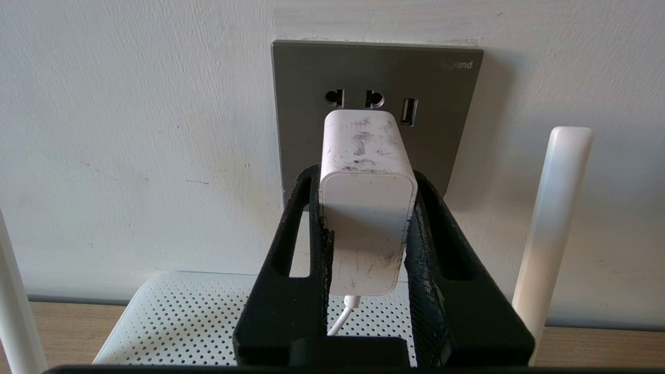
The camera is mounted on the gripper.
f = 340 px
Input: What's the z-distance of the adapter at (366, 208) from the camera? No need to be exact.
Output: Its depth is about 11 cm.
Input: Distance from camera: which is greater, the router at (181, 317) or the point at (264, 341)?
Output: I think the router at (181, 317).
Input: Measure the router at (181, 317) to the adapter at (366, 208), straight line. No need to be exact.
Output: My estimate is 17 cm.
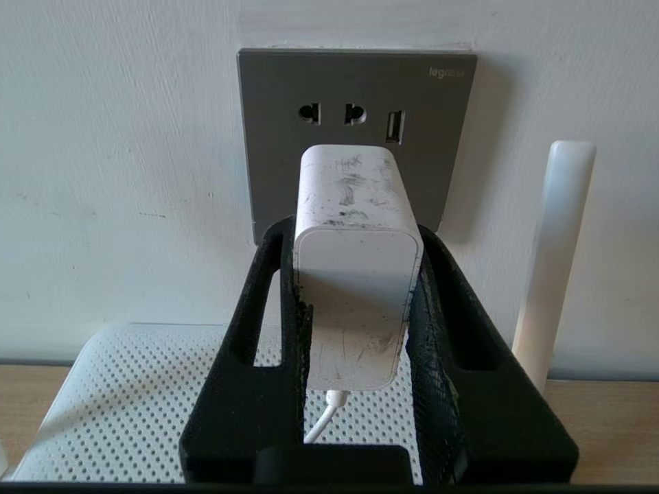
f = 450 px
Input: What's the z-distance of the adapter at (352, 274) from the camera? No need to be exact.
Output: Its depth is about 10 cm.
Input: Distance from camera: which is greater, the router at (145, 391) or the wall socket at (283, 165)?
Output: I think the router.
Input: Measure the adapter at (352, 274) to the router at (145, 391), straight line. No need to be exact.
Output: My estimate is 18 cm.
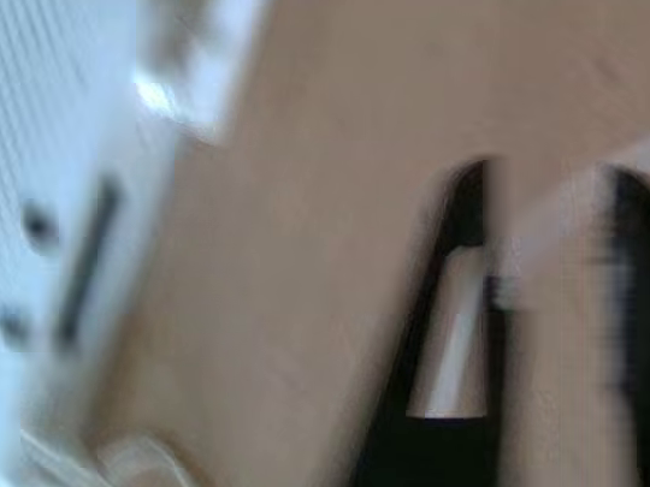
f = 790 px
Input: What's the z-distance of the point at (273, 281) from the camera? No need to be exact.
Output: Its depth is about 26 cm.
Input: Distance from camera: which is greater, the point at (491, 30) or the point at (135, 483)?
Output: I think the point at (135, 483).
Input: Measure the point at (173, 464) to the point at (179, 330), straight line. No need to be exact.
Output: My estimate is 5 cm.
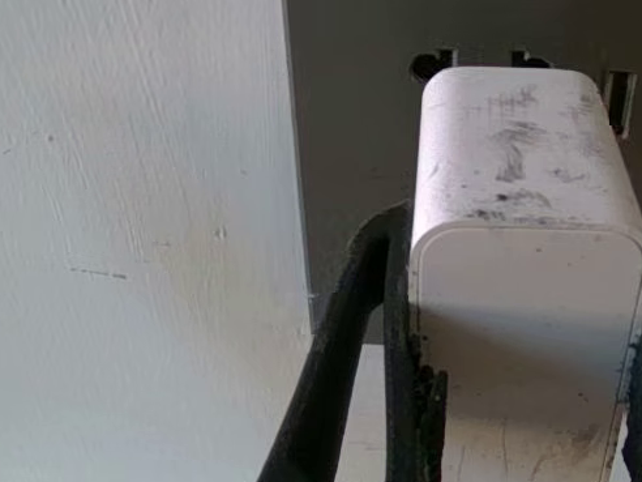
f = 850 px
Input: What's the z-distance of the point at (266, 261) from the camera? No need to be exact.
Output: Its depth is about 20 cm.
Input: Distance from camera: which is greater, the point at (264, 96) or the adapter at (527, 314)?
Output: I think the point at (264, 96).
Input: Measure the point at (251, 150) to the adapter at (527, 314), straight line. No need to be exact.
Output: My estimate is 10 cm.
